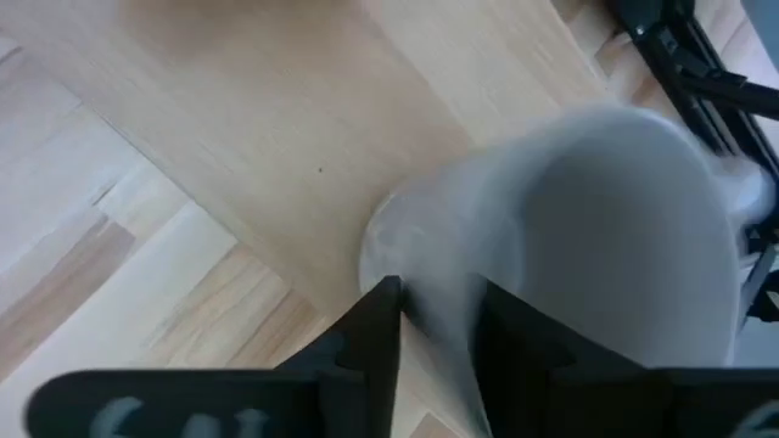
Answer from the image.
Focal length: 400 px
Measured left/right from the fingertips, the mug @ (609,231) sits 70 millimeters right.
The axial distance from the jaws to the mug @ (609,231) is 39 millimeters.
